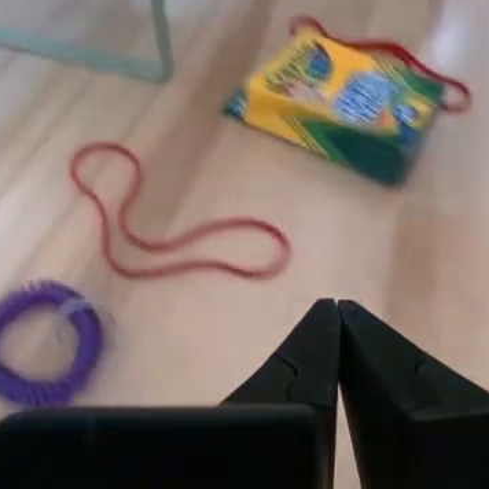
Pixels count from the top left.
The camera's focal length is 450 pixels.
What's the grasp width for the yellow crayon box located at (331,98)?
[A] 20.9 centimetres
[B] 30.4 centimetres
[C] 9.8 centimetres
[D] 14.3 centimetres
[C]

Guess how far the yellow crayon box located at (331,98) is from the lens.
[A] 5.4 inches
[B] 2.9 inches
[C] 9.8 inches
[C]

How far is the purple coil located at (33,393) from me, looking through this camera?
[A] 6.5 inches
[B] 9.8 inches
[A]

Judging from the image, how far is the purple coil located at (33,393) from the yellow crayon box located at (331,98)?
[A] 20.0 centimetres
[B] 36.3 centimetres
[A]

